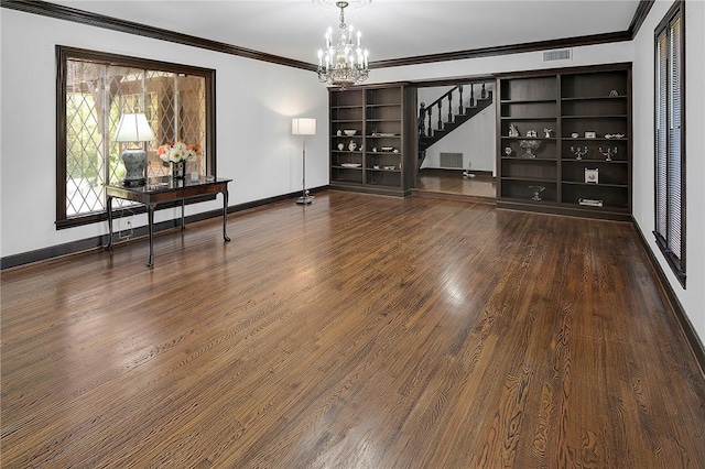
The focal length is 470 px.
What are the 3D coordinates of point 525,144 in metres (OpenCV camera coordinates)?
(2.66, -1.38, 7.14)

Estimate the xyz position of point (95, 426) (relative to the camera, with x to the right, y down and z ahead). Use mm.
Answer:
(-1059, 792, 1916)

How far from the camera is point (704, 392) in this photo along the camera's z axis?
2131 mm

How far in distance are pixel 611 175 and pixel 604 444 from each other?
569cm

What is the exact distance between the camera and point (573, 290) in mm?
3574

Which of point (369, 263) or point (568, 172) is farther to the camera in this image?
point (568, 172)

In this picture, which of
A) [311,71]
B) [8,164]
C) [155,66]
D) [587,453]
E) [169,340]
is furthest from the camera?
[311,71]

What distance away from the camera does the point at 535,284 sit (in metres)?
3.71

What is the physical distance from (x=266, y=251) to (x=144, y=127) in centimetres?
178

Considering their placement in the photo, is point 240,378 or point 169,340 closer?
point 240,378

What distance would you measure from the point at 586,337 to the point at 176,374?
2.30 metres

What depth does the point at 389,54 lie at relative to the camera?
24.7 feet

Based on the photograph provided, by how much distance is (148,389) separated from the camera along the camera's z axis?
7.23 feet

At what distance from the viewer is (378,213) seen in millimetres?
7000

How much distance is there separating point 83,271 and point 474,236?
13.3ft

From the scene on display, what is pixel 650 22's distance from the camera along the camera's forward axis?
4598mm

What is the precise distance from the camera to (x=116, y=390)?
2195 mm

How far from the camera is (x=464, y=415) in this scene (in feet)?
6.48

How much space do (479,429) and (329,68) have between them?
3.70 m

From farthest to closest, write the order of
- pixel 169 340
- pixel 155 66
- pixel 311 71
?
pixel 311 71
pixel 155 66
pixel 169 340

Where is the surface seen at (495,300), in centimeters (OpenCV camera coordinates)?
(103, 48, 337)

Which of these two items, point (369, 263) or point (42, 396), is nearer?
point (42, 396)

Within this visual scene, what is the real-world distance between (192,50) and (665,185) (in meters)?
5.51
